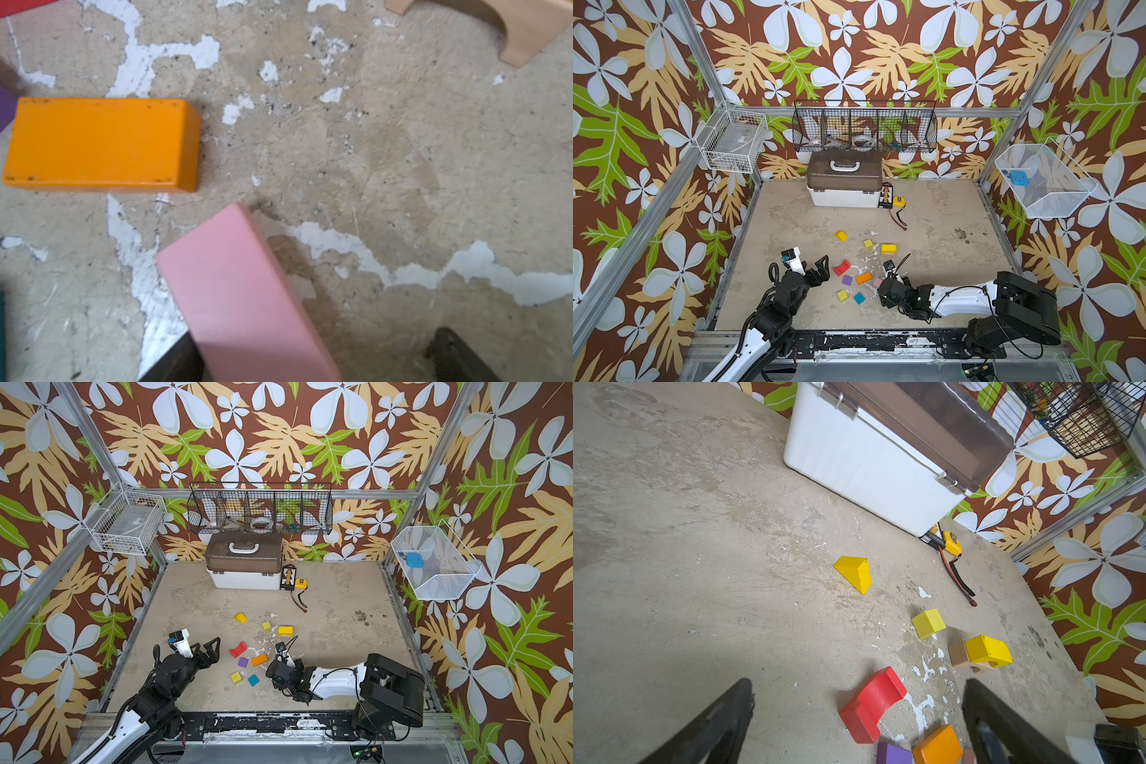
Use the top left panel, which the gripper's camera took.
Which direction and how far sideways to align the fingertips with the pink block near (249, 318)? 0.7 in left
